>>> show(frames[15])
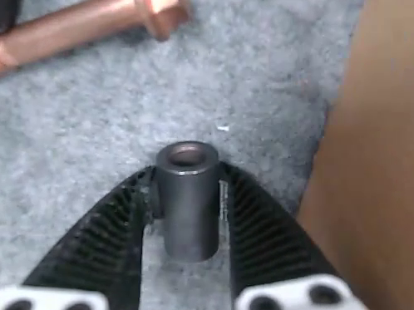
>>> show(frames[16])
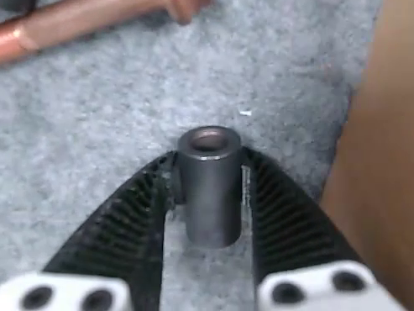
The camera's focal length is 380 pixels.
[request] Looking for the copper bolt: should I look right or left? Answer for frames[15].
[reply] left
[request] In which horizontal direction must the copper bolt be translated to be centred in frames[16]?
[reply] right
